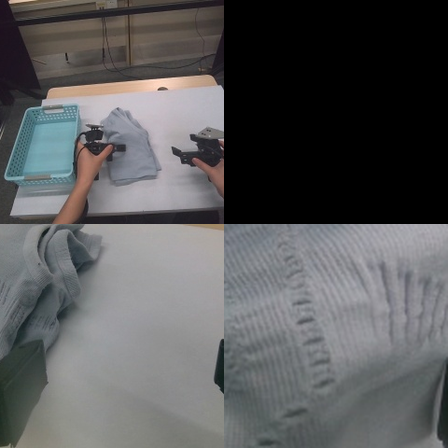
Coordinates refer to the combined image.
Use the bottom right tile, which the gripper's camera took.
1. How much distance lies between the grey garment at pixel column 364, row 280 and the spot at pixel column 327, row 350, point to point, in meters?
~0.017 m.
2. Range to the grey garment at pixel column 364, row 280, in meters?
~0.080 m.
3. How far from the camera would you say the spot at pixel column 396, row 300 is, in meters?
~0.084 m.
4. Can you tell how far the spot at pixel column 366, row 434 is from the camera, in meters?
~0.087 m.
